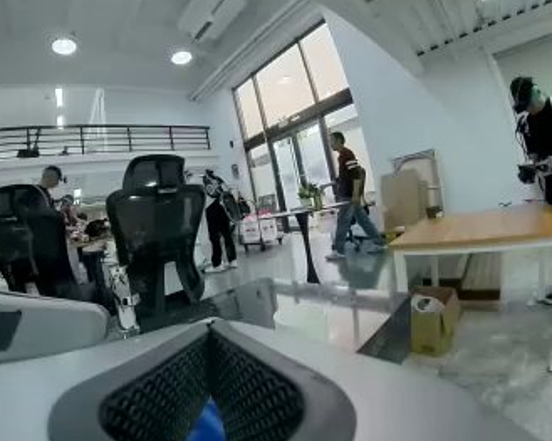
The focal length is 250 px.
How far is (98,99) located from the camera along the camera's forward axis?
4.559m

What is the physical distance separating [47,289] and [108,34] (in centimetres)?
568.1

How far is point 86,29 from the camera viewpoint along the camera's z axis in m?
3.368

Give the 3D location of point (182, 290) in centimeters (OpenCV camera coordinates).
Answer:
(-45.5, 36.0, 118.3)

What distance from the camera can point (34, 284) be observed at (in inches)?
36.61

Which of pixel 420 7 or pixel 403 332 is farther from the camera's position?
pixel 420 7

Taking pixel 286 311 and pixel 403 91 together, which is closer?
pixel 286 311

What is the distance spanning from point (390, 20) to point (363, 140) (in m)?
2.382

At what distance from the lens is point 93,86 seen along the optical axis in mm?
4256

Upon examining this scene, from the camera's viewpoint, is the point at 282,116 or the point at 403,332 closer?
the point at 403,332

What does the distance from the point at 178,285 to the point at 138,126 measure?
5.549 meters

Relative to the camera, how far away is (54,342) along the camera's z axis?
0.292 feet

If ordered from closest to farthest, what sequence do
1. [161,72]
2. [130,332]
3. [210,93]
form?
[130,332]
[161,72]
[210,93]

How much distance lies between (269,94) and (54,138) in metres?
5.205

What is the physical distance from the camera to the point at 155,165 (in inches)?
40.96

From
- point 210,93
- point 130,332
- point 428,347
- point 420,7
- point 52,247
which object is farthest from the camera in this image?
point 210,93

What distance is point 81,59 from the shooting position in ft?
12.577

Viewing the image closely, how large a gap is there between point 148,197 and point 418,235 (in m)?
1.634

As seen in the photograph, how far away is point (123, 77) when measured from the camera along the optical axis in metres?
4.677

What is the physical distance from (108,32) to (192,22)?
1859mm

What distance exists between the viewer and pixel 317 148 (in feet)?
17.634

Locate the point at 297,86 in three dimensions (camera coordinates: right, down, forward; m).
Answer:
(0.584, -2.980, 5.318)

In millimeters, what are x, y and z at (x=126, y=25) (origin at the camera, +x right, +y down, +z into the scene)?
(-2878, -4040, 3724)
